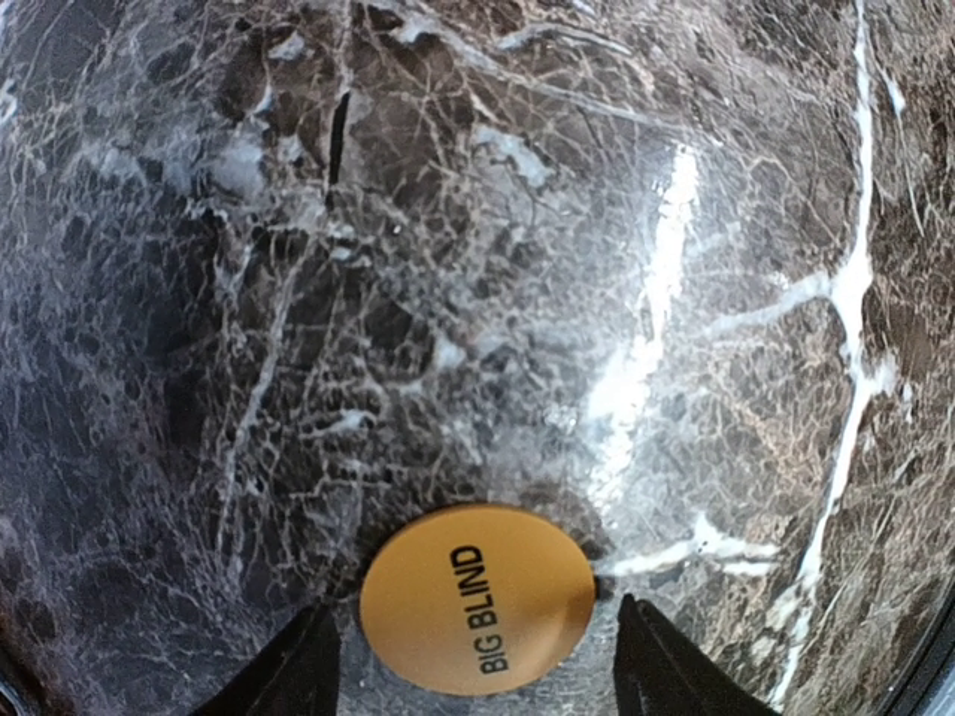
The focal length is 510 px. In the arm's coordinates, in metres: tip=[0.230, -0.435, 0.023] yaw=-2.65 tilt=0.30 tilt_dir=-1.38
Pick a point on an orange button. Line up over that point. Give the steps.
Orange button: at (479, 595)
Spot straight below the gripper: (475, 621)
Gap right in the picture ≈ 0.001 m
Gap up in the picture ≈ 0.006 m
Picture right, in the arm's axes = (cos(yaw), sin(yaw)) = (cos(-2.65), sin(-2.65)) = (-0.882, -0.472)
Picture up, in the arm's axes = (-sin(yaw), cos(yaw)) = (0.472, -0.882)
Move = gap right × picture right + gap up × picture up = 0.001 × (-0.882, -0.472) + 0.006 × (0.472, -0.882) = (0.002, -0.006) m
Target = tip + move = (0.230, -0.435) + (0.002, -0.006) = (0.232, -0.441) m
Length of the move = √(0.002² + (-0.006)²) = 0.006 m
Already lined up (within 0.02 m)? 0.006 < 0.02, so yes
